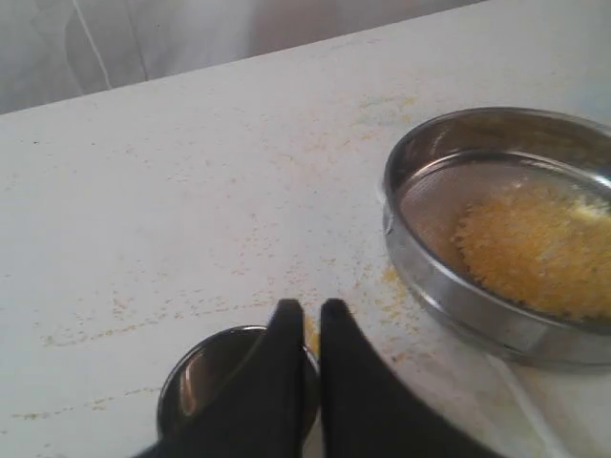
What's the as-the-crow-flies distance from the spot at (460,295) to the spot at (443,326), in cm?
Roughly 5.4 cm

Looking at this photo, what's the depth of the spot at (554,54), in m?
Roughly 0.568 m

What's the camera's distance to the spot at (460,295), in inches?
Roughly 9.8 in

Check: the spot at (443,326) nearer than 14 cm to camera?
No

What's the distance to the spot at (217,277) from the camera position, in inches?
Roughly 12.9 in

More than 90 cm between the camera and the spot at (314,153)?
No

